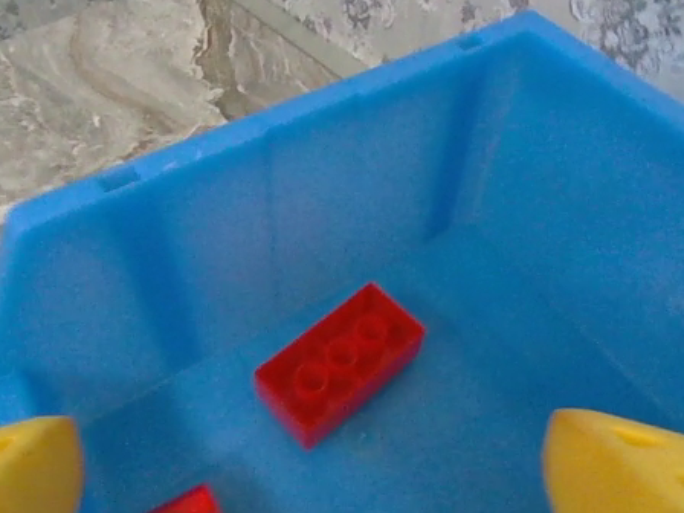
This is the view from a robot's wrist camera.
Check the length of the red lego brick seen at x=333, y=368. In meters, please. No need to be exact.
0.06m
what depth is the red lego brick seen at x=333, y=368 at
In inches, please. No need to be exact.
9in
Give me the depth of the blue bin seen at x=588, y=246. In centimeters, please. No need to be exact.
24cm
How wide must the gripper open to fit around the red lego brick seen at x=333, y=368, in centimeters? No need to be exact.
4cm
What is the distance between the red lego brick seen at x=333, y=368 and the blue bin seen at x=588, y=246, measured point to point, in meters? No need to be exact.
0.11m
